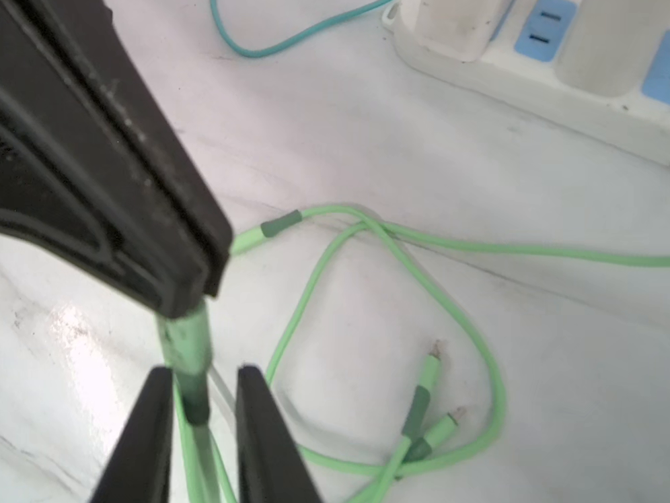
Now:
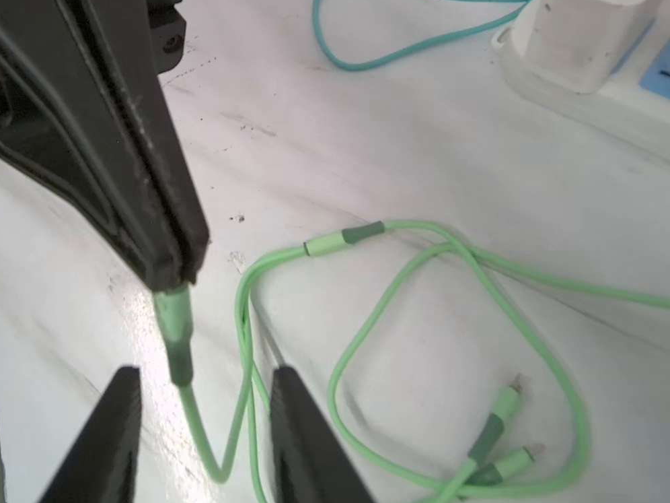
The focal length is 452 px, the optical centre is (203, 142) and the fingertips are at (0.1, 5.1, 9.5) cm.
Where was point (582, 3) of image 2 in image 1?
out of view
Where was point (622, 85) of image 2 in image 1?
[500, 51]
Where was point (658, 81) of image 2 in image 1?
[529, 44]
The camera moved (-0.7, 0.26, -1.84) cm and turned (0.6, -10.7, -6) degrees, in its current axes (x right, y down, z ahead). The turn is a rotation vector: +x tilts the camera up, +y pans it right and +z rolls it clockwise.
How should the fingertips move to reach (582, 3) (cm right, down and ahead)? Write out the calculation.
Same point in image 1: out of view, so can't triangulate
Depth ≈ 16.9 cm
Right of the camera ≈ 14.2 cm
Down from the camera ≈ -4.8 cm
From the fingertips = (right, down, depth) − fingertips = (14.2, -4.8, 16.9) − (0.1, 5.1, 9.5) = (14.1, -9.9, 7.4) cm
Between the fingers? no
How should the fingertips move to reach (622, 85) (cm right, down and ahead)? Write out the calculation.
Same point in image 1: (500, 51)
Lens distortion: small
Corrected for the turn = (500, 51) rotated by (-0.6, 10.7, 6) degrees = (648, 83)
Parallax in x = 648 − 622 = 26 px
Pixels from centre = 648 − 203 = 445 px
Depth = (focal length × move right − pixels from centre × move ahead) ÷ parallax = (452 × (-0.7) − 445 × (-1.84)) ÷ 26 = (-316.4 − (-818.8)) ÷ 26 = 502.4 ÷ 26 = 19.3 cm
Right of the camera ≈ 17.9 cm
Down from the camera ≈ -2.2 cm
From the fingertips = (right, down, depth) − fingertips = (17.9, -2.2, 19.3) − (0.1, 5.1, 9.5) = (17.8, -7.3, 9.8) cm
Between the fingers? no
